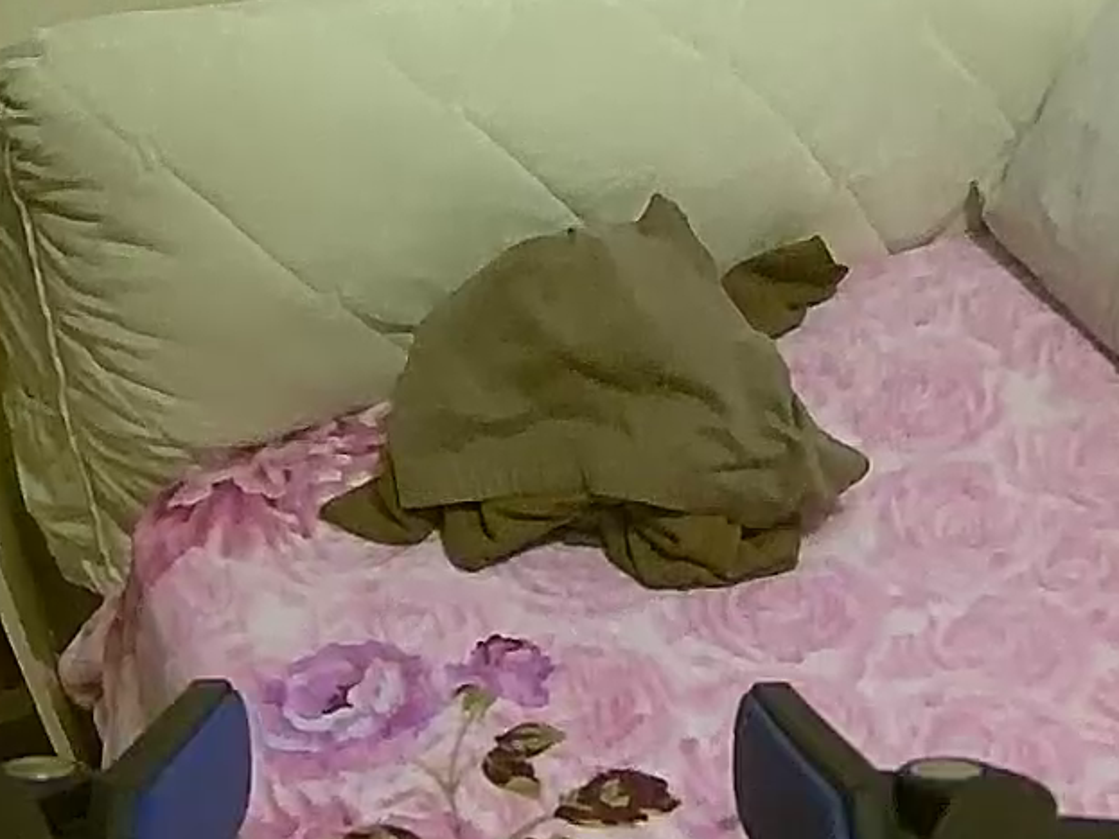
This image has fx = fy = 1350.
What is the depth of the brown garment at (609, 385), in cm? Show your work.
Actual size ≈ 25.0 cm
Endpoints: (593, 549), (627, 222)
Size in the image = sqrt((627 - 593)^2 + (549 - 222)^2) = 329 px
Depth = focal length * actual size / size in the image = 1350 * 25.0 / 329 = 102.6 cm
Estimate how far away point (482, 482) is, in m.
0.966
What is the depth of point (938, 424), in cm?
105.6
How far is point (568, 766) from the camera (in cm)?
79.1
